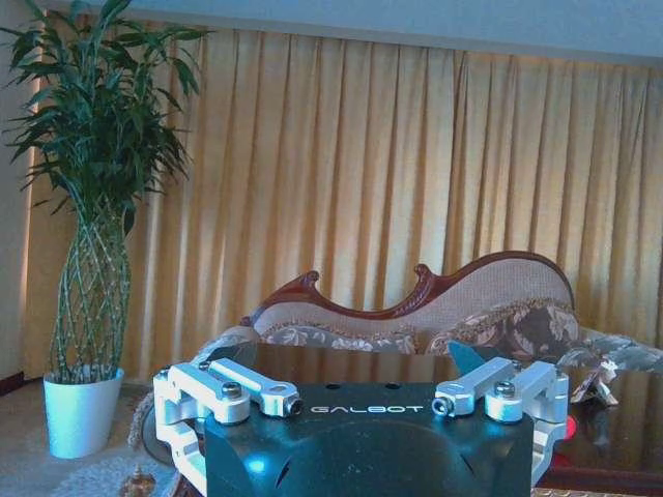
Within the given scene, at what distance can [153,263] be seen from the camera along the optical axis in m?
2.572

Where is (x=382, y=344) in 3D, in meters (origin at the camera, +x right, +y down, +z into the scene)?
(0.227, 0.418, 1.854)

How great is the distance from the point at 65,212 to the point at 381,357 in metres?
2.462

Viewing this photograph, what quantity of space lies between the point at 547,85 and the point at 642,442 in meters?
2.721

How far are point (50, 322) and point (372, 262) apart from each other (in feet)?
6.749

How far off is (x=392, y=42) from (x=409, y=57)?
145mm

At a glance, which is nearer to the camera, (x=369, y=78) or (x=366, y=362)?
(x=366, y=362)

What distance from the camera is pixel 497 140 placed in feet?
8.784

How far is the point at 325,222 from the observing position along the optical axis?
262.6 centimetres

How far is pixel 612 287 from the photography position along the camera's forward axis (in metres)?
2.709

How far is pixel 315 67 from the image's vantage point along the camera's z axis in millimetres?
2604

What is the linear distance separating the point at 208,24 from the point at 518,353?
8.453 ft

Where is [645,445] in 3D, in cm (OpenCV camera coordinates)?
(42.0, 26.0, 54.1)

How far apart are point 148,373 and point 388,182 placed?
1920 mm

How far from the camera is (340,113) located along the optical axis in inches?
102.88

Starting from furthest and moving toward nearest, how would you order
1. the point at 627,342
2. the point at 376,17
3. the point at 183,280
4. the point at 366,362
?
the point at 183,280 > the point at 376,17 > the point at 627,342 > the point at 366,362

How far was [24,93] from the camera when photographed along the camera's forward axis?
2430 mm

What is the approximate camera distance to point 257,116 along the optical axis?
2.599 meters

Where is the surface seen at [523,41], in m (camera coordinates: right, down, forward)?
(1.113, -1.229, 2.355)

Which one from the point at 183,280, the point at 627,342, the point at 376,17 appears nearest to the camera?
the point at 627,342

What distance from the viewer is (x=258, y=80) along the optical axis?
2595 millimetres

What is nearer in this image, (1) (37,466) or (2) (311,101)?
(1) (37,466)

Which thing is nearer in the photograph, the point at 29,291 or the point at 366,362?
the point at 366,362
